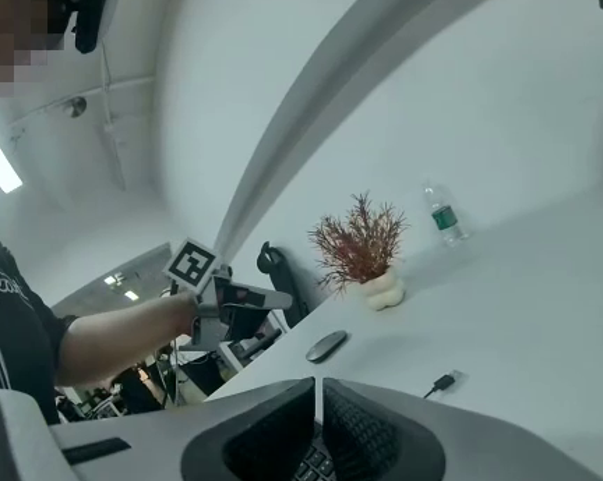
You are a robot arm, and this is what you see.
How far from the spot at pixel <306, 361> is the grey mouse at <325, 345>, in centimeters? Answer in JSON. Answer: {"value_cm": 6.4}
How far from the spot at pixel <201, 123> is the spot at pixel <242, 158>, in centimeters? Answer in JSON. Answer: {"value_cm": 48.2}
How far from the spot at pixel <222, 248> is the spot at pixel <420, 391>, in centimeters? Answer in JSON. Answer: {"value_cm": 208.0}
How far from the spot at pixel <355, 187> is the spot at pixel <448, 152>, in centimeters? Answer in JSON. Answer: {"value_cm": 36.3}
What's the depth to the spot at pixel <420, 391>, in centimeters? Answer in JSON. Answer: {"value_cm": 18.0}
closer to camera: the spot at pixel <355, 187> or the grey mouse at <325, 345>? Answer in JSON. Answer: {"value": "grey mouse at <325, 345>"}
